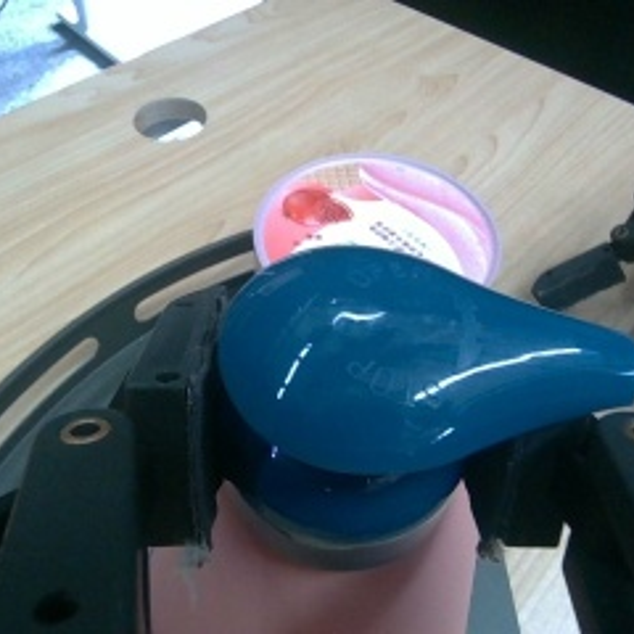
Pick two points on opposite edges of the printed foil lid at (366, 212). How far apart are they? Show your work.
True span ~ 9.1 cm
Edge pixels: (263, 205), (490, 222)
Span in pixels = sqrt((490 - 263)**2 + (222 - 205)**2) = 228 px
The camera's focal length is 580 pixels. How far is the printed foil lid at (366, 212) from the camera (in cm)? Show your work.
Depth = focal length * true span / span in pixels = 580 * 9.1 / 228 = 23.1 cm
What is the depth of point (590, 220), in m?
0.336
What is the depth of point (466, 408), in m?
0.072
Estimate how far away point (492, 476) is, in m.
0.083
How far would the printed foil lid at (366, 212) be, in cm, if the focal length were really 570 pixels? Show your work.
Depth = focal length * true span / span in pixels = 570 * 9.1 / 228 = 22.8 cm
